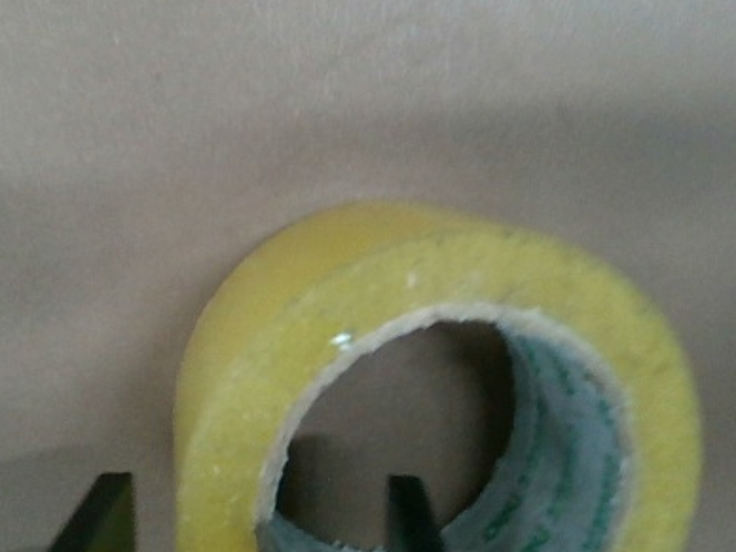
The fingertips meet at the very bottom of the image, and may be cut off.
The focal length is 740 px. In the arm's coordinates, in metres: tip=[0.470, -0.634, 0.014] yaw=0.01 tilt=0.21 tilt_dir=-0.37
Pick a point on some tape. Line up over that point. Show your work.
Tape: at (587, 501)
Where the gripper would land: (257, 540)
Offset right in the picture ≈ 0.071 m
Offset up in the picture ≈ 0.008 m
Picture right, in the arm's axes = (cos(yaw), sin(yaw)) = (cos(0.01), sin(0.01)) = (1.000, 0.010)
Picture up, in the arm's axes = (-sin(yaw), cos(yaw)) = (-0.010, 1.000)
Move = offset right × picture right + offset up × picture up = 0.071 × (1.000, 0.010) + 0.008 × (-0.010, 1.000) = (0.071, 0.009) m
New position = tip + move = (0.470, -0.634) + (0.071, 0.009) = (0.541, -0.625) m
Length of the move = √(0.071² + 0.009²) = 0.072 m
Lined up before moving (within 0.02 m)? 0.072 ≥ 0.02, so no
